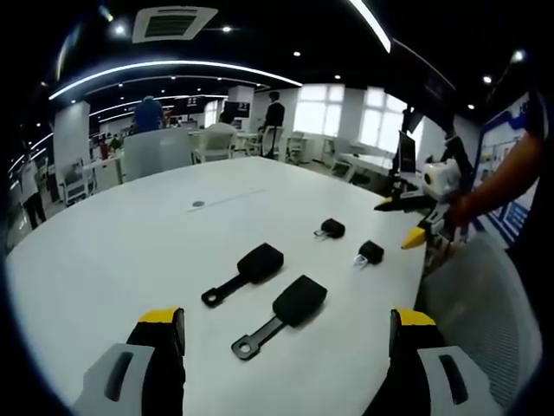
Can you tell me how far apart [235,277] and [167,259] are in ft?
0.498

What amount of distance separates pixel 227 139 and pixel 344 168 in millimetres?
1733

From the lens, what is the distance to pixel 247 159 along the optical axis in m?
1.173

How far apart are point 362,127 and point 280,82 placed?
9.889 feet

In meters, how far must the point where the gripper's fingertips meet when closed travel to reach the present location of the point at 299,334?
0.139

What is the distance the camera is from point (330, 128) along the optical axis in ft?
13.755

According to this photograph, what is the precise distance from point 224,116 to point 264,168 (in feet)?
7.749

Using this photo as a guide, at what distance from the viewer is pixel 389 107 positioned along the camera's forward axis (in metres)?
3.022

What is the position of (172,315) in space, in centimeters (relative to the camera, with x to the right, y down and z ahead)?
(-6.1, 5.1, 7.6)

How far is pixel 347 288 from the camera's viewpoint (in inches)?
11.60

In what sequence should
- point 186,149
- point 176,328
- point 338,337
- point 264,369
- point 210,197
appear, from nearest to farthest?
point 176,328 < point 264,369 < point 338,337 < point 210,197 < point 186,149

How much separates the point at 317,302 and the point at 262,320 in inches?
3.17

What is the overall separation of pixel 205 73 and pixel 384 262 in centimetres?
584.4

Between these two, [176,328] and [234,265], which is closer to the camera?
[176,328]

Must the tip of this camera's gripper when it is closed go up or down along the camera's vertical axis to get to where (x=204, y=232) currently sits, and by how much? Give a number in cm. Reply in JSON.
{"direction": "up", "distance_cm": 3.2}

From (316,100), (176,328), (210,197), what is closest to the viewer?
(176,328)

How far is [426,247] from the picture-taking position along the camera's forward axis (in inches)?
16.95

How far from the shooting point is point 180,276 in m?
0.276

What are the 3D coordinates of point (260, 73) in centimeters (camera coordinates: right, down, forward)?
(-67.2, -401.2, 375.8)

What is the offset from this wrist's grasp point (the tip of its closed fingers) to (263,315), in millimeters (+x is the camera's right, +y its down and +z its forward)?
(-34, 76, 123)

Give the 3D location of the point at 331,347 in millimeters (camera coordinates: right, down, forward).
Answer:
(63, 168, 198)

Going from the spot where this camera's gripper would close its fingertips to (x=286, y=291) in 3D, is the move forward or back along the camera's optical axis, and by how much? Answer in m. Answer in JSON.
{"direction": "forward", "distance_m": 0.135}

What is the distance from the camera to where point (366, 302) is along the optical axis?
267 mm

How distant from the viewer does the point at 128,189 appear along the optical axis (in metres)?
0.606

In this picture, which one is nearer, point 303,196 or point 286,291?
point 286,291

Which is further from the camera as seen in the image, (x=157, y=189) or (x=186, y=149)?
(x=186, y=149)

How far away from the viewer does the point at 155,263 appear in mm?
290
